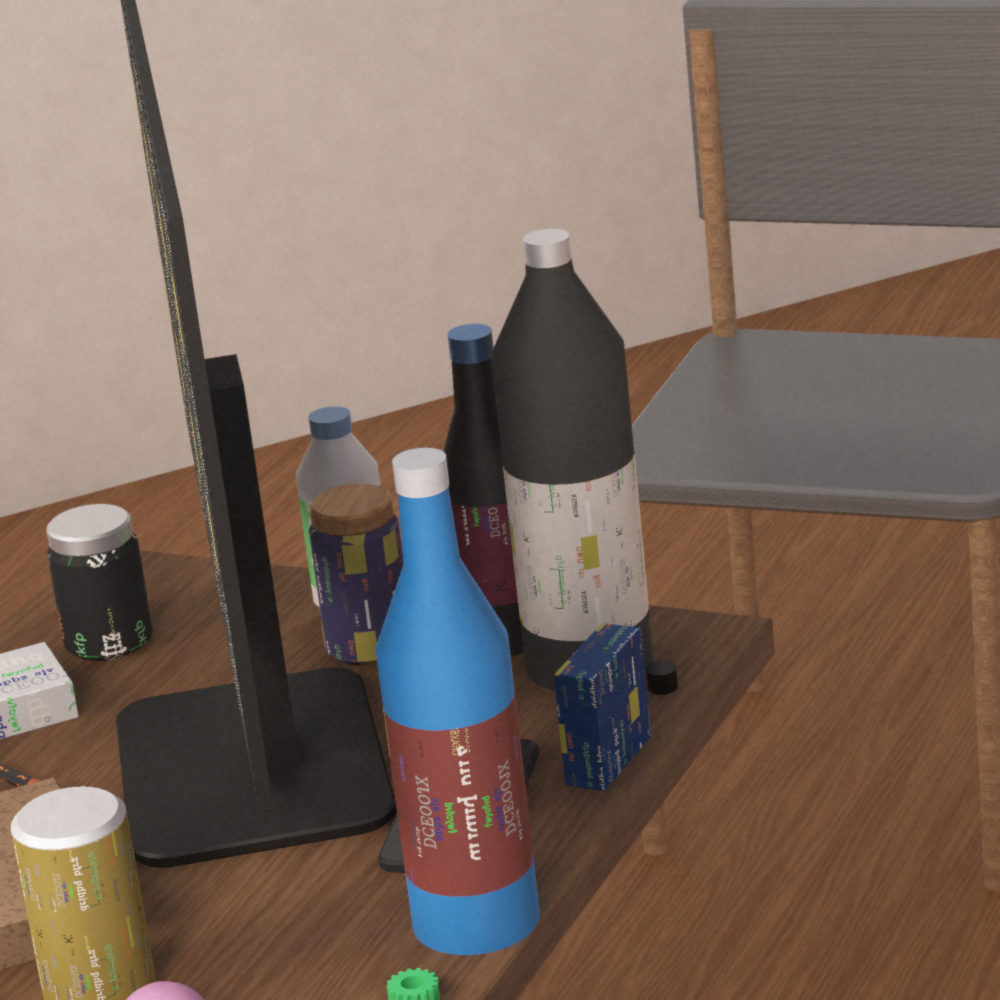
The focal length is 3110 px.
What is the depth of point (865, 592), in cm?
394.4
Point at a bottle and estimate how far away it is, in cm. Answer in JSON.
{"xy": [567, 463], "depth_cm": 202.3}
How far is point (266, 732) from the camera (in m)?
2.004
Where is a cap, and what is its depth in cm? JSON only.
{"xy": [662, 677], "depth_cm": 207.4}
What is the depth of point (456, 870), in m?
1.790
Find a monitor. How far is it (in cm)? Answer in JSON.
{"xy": [202, 727], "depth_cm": 208.3}
